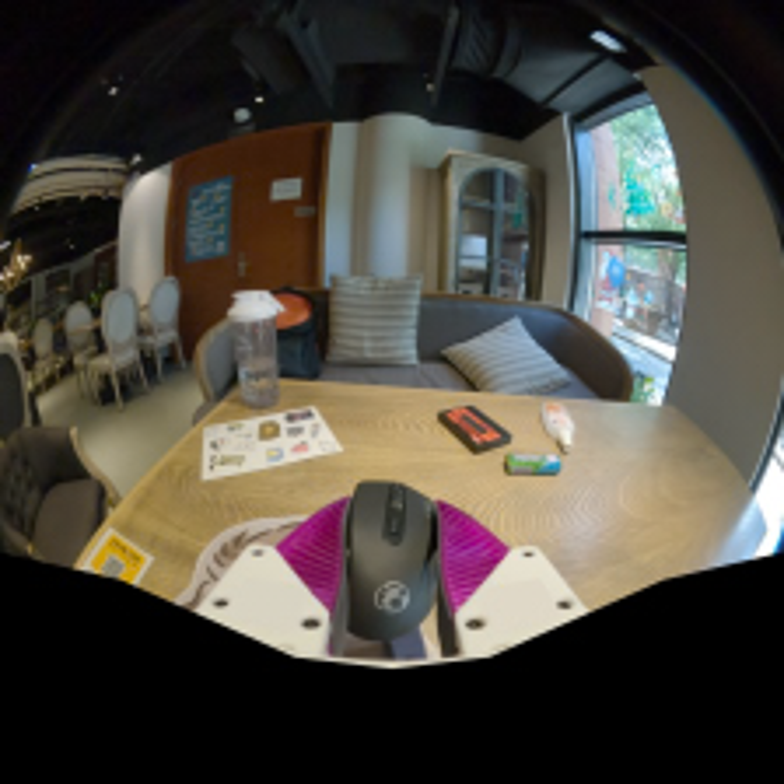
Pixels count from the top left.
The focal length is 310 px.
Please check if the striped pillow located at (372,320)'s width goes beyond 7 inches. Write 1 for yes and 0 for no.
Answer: 1
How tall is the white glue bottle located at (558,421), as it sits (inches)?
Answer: 1.0 inches
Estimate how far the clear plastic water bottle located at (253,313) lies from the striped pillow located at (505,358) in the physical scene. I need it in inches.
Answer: 42.4 inches
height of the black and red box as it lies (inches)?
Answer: 0.7 inches
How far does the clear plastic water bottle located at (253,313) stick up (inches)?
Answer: 8.3 inches
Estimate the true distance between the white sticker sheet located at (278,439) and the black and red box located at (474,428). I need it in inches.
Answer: 12.8 inches
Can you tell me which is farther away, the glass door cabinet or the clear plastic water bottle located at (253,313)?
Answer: The glass door cabinet
